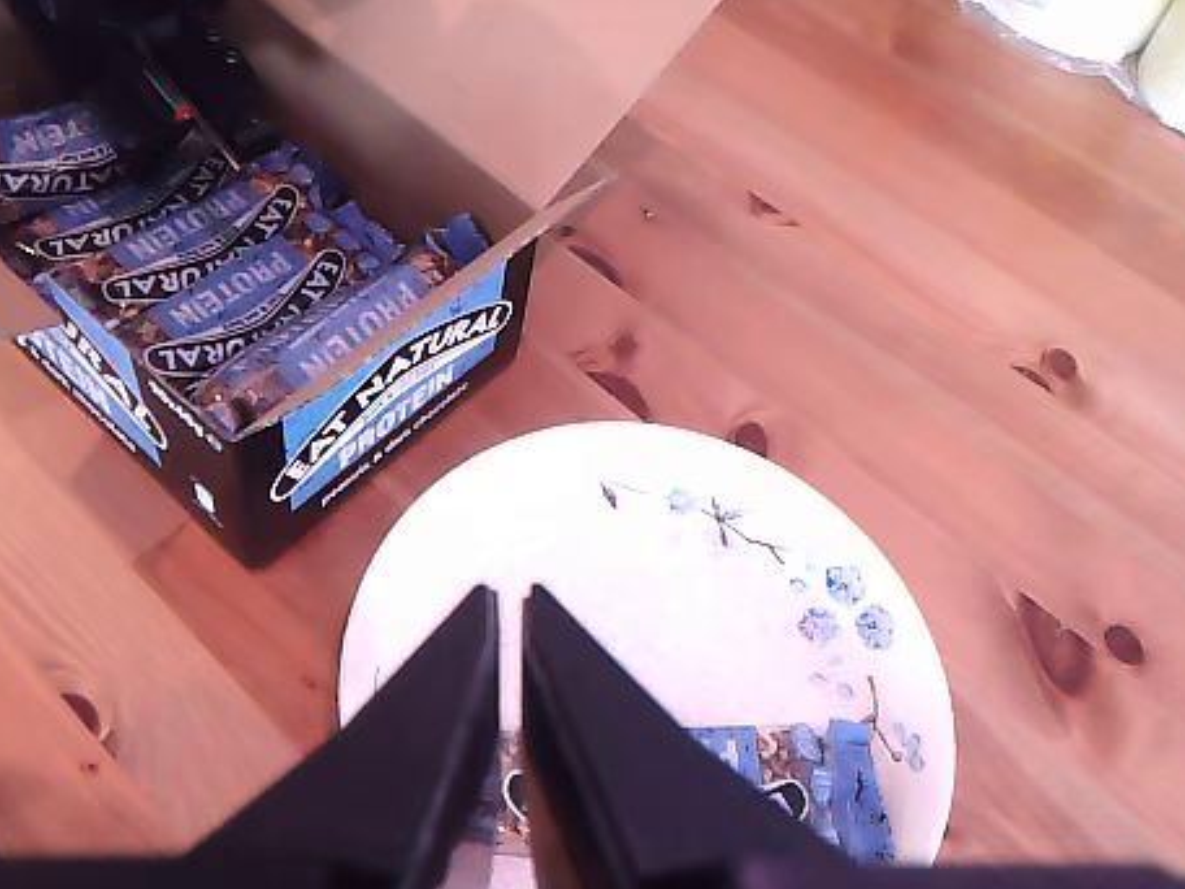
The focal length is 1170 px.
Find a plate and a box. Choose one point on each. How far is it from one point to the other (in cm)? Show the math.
Plate: pixel (713, 570), depth ~ 42.6 cm
Box: pixel (458, 37), depth ~ 44.2 cm
Gap in the image plane ~ 21.8 cm
Depth gap = 44.2 - 42.6 = 1.6 cm
Straight-line distance = sqrt(gap in the image plane**2 + depth gap**2) = sqrt(21.8**2 + 1.6**2) = 21.9 cm
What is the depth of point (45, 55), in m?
0.461
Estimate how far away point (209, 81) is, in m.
0.421
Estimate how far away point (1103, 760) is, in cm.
40.6
